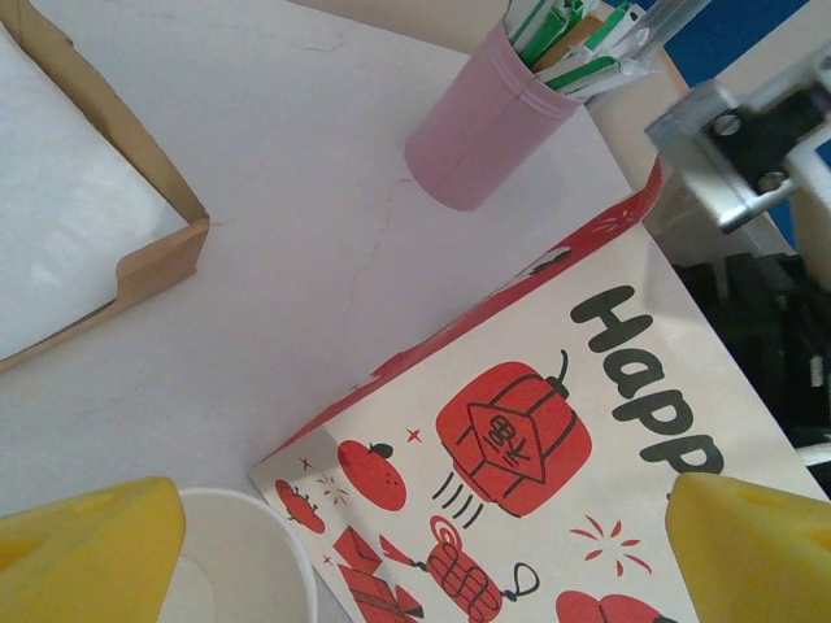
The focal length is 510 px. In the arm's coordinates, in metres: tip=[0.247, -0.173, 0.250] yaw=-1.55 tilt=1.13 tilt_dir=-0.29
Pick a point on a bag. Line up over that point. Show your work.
Bag: pixel (547, 427)
Where the gripper would land: (179, 594)
Gap right in the image ~ 0.075 m
Gap up in the image ~ 0.041 m
Image right, in the arm's axes = (cos(yaw), sin(yaw)) = (cos(-1.55), sin(-1.55)) = (0.021, -1.000)
Image up, in the arm's axes = (-sin(yaw), cos(yaw)) = (1.000, 0.021)
Move = gap right * image right + gap up * image up = 0.075 * (0.021, -1.000) + 0.041 * (1.000, 0.021) = (0.043, -0.074) m
New position = tip + move = (0.247, -0.173) + (0.043, -0.074) = (0.290, -0.247) m
Distance to move = sqrt(0.043**2 + (-0.074)**2) = 0.086 m
Lined up already (within 0.02 m)? 0.086 >= 0.02, so no
